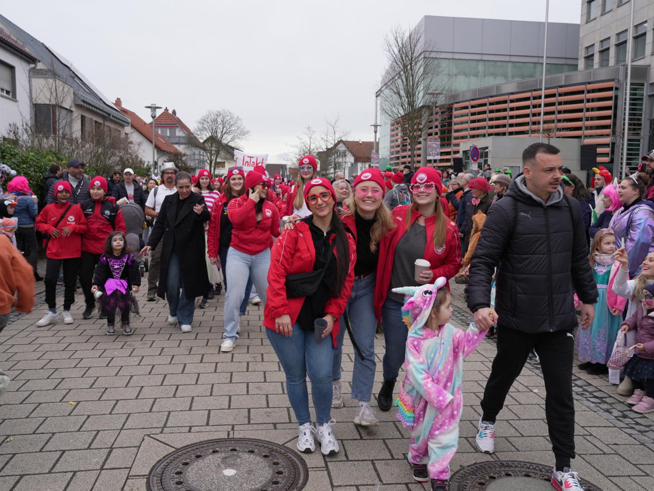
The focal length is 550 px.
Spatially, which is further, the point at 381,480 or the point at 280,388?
the point at 280,388

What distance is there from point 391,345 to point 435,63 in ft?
125

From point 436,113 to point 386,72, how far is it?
23.0ft

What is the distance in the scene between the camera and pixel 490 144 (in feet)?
98.7

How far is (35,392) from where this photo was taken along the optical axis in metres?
4.74

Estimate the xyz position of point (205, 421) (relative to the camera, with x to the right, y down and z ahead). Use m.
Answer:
(-0.93, 1.34, 4.18)

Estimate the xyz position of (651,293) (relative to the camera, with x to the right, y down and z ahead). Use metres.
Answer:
(2.77, 0.41, 4.72)

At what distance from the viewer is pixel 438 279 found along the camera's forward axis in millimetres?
3411

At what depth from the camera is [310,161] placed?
7088 mm

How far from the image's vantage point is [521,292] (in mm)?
3377

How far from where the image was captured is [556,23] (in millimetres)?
46007

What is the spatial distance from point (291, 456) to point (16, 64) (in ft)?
86.2

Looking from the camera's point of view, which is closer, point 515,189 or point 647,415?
point 515,189

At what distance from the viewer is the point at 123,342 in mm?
6375

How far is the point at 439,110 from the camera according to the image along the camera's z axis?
131 ft

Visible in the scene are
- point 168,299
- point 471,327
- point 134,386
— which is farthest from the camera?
point 168,299

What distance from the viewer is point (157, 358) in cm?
573

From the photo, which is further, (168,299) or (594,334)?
(168,299)

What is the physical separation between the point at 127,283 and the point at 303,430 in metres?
3.86

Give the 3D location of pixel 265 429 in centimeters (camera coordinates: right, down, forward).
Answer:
(-46, 136, 408)

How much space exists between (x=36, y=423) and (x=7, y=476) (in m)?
0.80

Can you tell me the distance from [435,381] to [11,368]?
14.1 feet

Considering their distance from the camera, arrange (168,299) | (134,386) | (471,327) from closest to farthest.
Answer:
(471,327) → (134,386) → (168,299)
